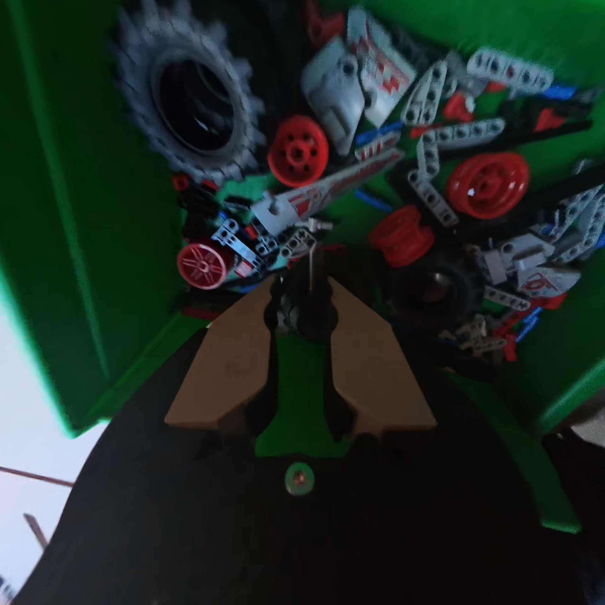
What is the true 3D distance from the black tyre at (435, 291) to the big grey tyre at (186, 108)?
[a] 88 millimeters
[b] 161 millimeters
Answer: b
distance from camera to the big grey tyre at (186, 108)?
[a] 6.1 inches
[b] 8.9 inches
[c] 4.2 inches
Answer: c
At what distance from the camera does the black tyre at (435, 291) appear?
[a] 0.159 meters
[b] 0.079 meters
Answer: a
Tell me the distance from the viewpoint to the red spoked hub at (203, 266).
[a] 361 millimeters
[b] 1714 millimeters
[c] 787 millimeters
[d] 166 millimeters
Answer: d
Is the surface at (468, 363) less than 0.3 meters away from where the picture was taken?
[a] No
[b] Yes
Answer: b
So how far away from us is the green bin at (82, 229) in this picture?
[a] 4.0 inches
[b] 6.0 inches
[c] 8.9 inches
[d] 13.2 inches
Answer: a
